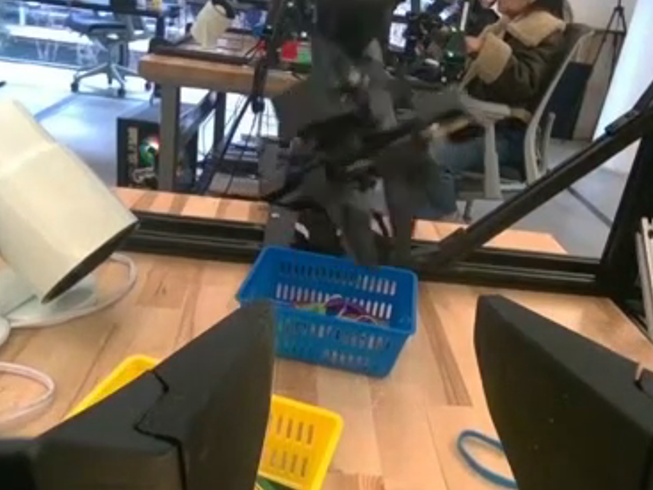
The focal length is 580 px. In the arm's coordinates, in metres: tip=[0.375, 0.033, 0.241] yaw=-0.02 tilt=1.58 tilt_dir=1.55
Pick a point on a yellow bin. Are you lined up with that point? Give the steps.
Yellow bin: pixel (303, 428)
Going straight down, the gripper lands: below the picture
Error right in the picture ≈ -0.006 m
Error up in the picture ≈ 0.205 m
Picture right, in the arm's axes = (cos(yaw), sin(yaw)) = (cos(-0.02), sin(-0.02)) = (1.000, -0.020)
Picture up, in the arm's axes = (-sin(yaw), cos(yaw)) = (0.020, 1.000)
Move = error right × picture right + error up × picture up = -0.006 × (1.000, -0.020) + 0.205 × (0.020, 1.000) = (-0.002, 0.205) m
Goal = tip + move = (0.375, 0.033) + (-0.002, 0.205) = (0.373, 0.238) m
Length of the move = √((-0.002)² + 0.205²) = 0.205 m
Lined up (within 0.02 m)? 0.205 ≥ 0.02, so no
